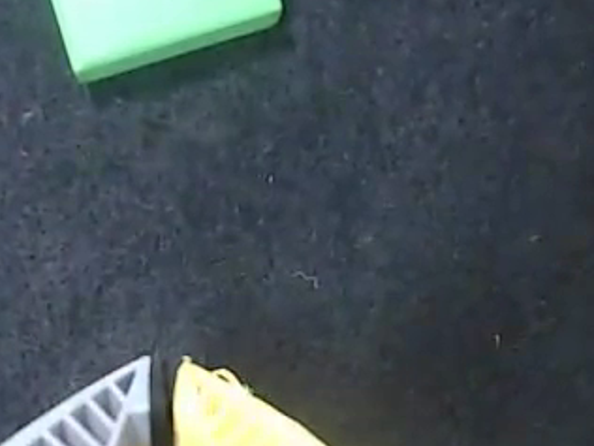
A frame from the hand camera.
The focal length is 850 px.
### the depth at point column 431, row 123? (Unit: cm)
About 16.1 centimeters

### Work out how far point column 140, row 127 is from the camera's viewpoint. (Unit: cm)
About 15.8 centimeters

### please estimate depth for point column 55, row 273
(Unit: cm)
About 15.5 centimeters

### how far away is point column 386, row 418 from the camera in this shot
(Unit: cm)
About 15.4 centimeters

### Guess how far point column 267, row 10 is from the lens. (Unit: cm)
About 15.3 centimeters

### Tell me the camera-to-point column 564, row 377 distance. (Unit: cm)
About 15.7 centimeters

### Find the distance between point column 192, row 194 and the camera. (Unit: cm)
About 15.8 centimeters

